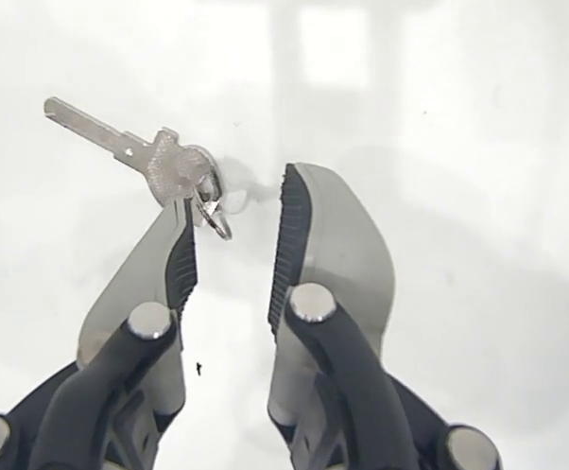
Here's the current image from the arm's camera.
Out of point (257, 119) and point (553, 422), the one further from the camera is point (553, 422).
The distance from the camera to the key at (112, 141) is 14 cm.
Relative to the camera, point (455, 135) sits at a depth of 13 cm.
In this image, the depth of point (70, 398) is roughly 7 cm.
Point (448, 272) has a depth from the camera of 16 cm.
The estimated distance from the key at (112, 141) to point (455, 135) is 11 cm.
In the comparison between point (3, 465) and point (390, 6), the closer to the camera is point (3, 465).
